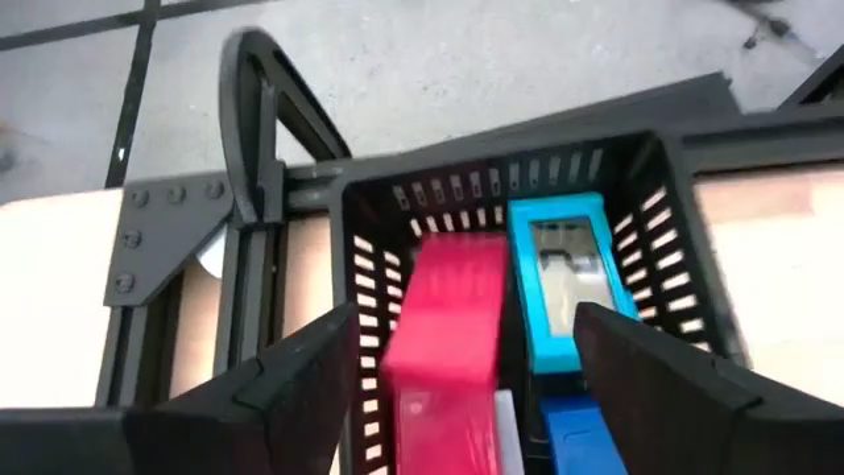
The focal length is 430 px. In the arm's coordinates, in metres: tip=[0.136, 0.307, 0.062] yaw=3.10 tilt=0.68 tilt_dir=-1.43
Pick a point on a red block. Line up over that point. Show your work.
Red block: pixel (449, 335)
Going straight down, the gripper lands at: (470, 329)
Error right in the picture ≈ -0.007 m
Error up in the picture ≈ -0.001 m
Picture right, in the arm's axes = (cos(yaw), sin(yaw)) = (cos(3.10), sin(3.10)) = (-0.999, 0.042)
Picture up, in the arm's axes = (-sin(yaw), cos(yaw)) = (-0.042, -0.999)
Move = error right · picture right + error up · picture up = -0.007 · (-0.999, 0.042) + (-0.001) · (-0.042, -0.999) = (0.007, 0.001) m
Target = tip + move = (0.136, 0.307) + (0.007, 0.001) = (0.143, 0.308) m
Length of the move = √(0.007² + 0.001²) = 0.007 m
Already lined up (within 0.02 m)? 0.007 < 0.02, so yes
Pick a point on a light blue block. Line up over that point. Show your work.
Light blue block: pixel (561, 269)
Going straight down, the gripper lands at: (470, 329)
Error right in the picture ≈ 0.030 m
Error up in the picture ≈ 0.020 m
Picture right, in the arm's axes = (cos(yaw), sin(yaw)) = (cos(3.10), sin(3.10)) = (-0.999, 0.042)
Picture up, in the arm's axes = (-sin(yaw), cos(yaw)) = (-0.042, -0.999)
Move = error right · picture right + error up · picture up = 0.030 · (-0.999, 0.042) + 0.020 · (-0.042, -0.999) = (-0.031, -0.019) m
Target = tip + move = (0.136, 0.307) + (-0.031, -0.019) = (0.105, 0.288) m
Length of the move = √((-0.031)² + (-0.019)²) = 0.036 m
Already lined up (within 0.02 m)? 0.036 ≥ 0.02, so no
